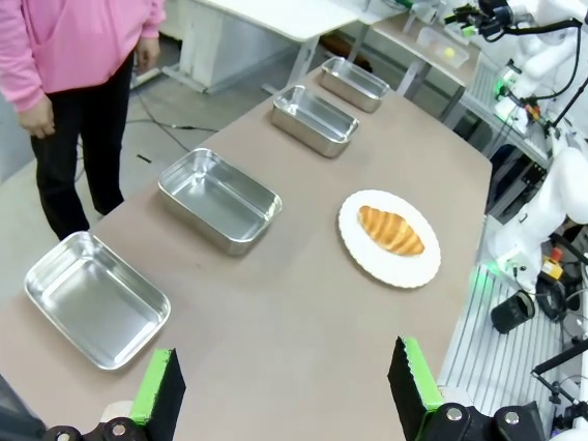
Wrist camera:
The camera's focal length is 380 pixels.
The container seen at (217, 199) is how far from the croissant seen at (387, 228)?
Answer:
12.6 inches
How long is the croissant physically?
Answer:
5.3 inches
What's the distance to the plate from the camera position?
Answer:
25.9 inches
